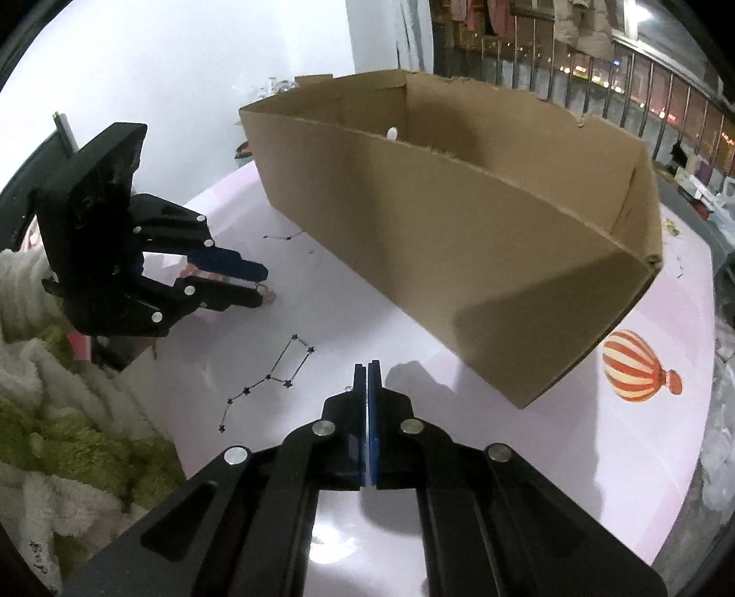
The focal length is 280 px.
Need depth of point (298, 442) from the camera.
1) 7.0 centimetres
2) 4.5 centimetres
1
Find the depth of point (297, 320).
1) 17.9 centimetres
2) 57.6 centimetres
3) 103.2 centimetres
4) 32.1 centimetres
1
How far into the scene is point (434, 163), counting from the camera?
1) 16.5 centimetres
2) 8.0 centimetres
2
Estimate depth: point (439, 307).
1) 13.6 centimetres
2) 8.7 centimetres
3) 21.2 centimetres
1
